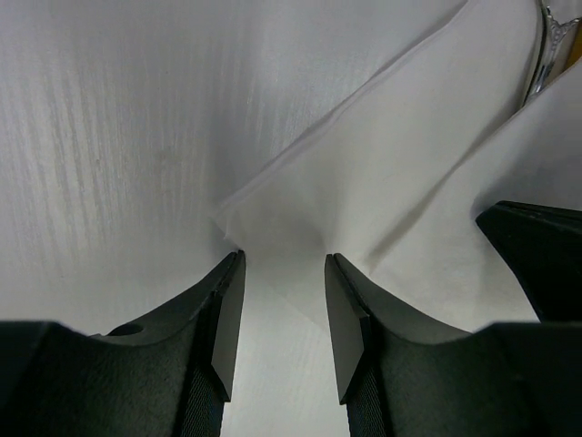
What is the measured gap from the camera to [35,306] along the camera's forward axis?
141 mm

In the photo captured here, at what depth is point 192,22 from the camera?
11.1cm

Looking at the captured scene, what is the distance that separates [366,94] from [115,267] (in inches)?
4.64

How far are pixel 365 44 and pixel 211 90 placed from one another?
0.184ft

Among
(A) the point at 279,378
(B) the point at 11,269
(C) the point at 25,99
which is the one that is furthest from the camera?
(A) the point at 279,378

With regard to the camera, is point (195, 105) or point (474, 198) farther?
point (474, 198)

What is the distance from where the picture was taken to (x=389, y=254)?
16.6 cm

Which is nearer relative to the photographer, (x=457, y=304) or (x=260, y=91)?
(x=260, y=91)

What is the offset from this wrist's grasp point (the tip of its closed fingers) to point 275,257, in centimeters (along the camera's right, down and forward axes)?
(-0.3, -0.2, 0.5)

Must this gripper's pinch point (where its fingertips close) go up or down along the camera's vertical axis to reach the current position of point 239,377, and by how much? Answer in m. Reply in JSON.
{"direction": "down", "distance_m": 0.061}

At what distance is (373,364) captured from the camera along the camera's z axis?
0.07 metres

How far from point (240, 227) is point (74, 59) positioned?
79mm

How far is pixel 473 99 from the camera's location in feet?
0.46

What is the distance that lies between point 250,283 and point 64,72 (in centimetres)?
10.2

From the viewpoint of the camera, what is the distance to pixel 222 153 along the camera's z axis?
0.429ft

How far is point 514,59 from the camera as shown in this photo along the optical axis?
0.14 meters

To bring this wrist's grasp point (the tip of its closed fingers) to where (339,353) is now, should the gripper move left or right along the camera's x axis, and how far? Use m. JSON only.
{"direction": "right", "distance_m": 0.018}

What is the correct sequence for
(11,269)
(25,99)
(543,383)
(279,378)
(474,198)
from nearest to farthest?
(543,383) → (25,99) → (11,269) → (474,198) → (279,378)

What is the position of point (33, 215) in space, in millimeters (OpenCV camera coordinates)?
(-92, -2, 126)

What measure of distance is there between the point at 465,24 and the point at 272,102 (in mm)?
76

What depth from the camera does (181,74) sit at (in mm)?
117

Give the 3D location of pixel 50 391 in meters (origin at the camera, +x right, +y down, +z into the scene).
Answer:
(-0.023, 0.016, 0.034)

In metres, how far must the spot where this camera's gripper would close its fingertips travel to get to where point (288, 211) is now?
0.02

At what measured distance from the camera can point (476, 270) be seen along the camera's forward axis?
0.597 feet

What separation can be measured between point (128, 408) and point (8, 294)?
4.84 inches

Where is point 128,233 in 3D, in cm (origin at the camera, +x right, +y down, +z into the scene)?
(-6.3, 0.5, 13.6)
